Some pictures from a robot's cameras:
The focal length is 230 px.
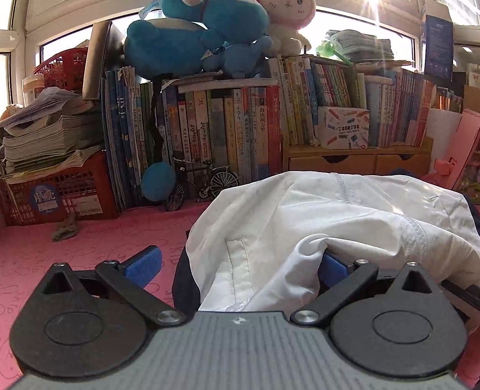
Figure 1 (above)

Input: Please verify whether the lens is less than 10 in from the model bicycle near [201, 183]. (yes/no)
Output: no
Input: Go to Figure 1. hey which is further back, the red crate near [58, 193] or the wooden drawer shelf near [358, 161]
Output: It would be the wooden drawer shelf.
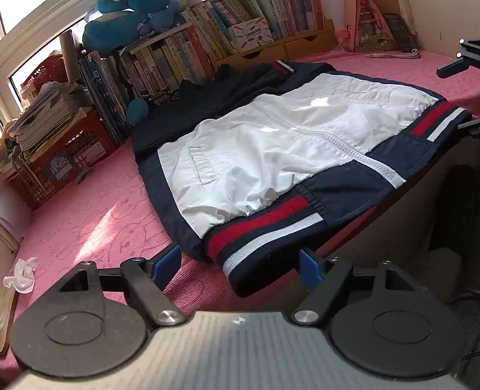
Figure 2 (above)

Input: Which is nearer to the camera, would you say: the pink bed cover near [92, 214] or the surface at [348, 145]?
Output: That's the surface at [348, 145].
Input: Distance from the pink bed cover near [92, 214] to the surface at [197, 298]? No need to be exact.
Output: Around 11 in, point to point.
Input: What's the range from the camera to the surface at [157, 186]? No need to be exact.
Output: 11 in or so.
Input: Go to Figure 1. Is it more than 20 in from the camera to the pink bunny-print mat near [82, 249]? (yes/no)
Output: no
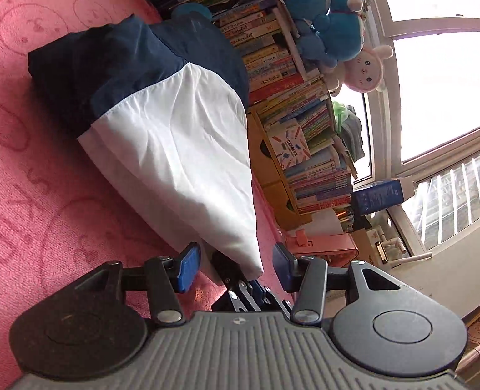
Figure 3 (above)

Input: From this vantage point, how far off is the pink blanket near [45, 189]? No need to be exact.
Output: Roughly 4 in from the viewpoint.
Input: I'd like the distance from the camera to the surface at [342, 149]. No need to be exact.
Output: 27 in or so.
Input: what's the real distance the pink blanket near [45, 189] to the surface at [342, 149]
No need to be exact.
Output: Roughly 30 in.
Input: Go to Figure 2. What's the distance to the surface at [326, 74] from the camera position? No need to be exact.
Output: I'd estimate 17 in.
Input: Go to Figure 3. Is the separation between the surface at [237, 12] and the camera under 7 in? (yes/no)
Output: no
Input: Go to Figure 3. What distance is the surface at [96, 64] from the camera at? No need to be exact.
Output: 4 in, roughly.
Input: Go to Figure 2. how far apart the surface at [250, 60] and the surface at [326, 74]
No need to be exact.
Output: That's roughly 12 in.
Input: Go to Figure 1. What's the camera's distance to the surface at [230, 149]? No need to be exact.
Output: Somewhere near 20 in.
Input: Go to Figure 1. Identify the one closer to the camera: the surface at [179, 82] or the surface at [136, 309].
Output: That's the surface at [136, 309].
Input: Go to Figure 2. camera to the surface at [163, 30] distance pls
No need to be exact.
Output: The depth is 21 in.
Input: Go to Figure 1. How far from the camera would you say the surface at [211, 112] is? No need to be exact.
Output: Close to 18 in.
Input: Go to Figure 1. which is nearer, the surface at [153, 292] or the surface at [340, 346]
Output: The surface at [340, 346] is nearer the lens.
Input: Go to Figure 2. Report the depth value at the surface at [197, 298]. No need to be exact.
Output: Maybe 7 in.
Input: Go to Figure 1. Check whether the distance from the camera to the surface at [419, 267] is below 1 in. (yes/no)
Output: no
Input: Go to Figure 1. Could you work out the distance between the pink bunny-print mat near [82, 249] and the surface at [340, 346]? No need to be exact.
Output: Estimated: 17 in.
